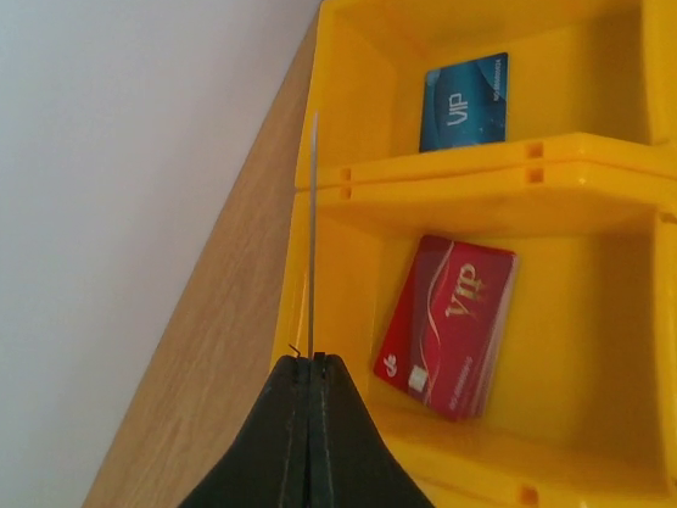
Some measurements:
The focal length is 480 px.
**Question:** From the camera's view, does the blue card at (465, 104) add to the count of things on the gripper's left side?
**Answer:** No

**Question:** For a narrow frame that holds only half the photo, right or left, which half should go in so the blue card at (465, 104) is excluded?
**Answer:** Left

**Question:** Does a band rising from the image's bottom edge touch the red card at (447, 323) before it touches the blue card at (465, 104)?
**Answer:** Yes

